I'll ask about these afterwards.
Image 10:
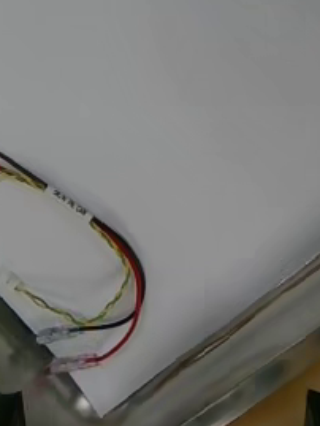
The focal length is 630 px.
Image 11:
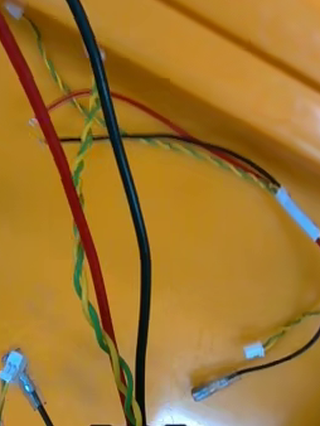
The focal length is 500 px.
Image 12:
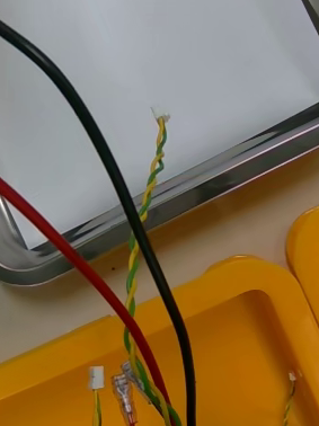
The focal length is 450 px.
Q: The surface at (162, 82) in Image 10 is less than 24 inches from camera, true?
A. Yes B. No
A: A
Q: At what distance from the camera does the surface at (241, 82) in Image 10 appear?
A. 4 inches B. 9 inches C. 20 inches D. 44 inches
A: B
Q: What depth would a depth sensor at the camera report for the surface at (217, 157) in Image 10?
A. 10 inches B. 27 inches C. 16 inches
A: A
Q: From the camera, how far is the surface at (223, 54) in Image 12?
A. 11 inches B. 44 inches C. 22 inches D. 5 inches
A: A
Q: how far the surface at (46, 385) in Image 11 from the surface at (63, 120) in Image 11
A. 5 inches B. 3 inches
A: A
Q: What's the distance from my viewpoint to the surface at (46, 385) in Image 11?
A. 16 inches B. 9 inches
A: B
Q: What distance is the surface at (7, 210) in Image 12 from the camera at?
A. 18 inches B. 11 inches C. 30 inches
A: B
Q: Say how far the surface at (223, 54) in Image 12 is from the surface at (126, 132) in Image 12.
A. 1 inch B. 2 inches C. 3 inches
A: C
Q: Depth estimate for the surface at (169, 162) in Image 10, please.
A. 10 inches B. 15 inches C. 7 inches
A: A
